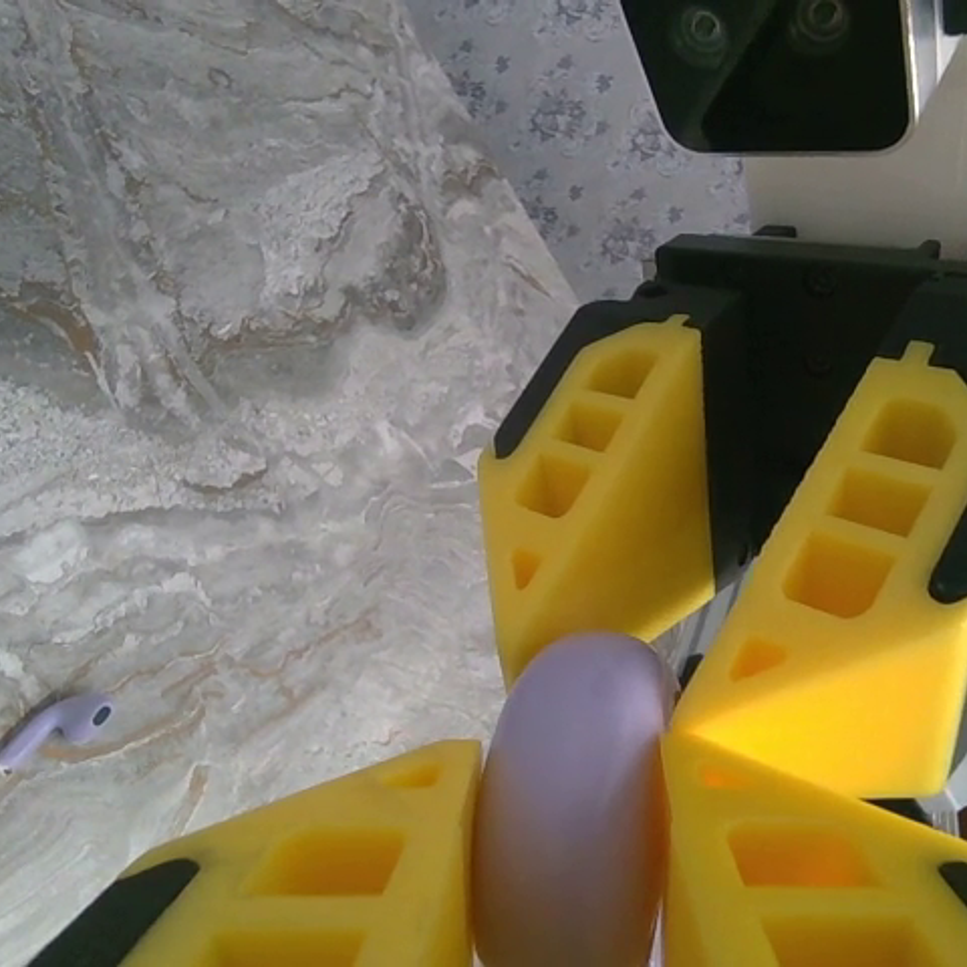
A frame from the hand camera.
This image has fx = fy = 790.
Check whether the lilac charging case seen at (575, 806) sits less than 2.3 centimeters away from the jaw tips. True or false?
true
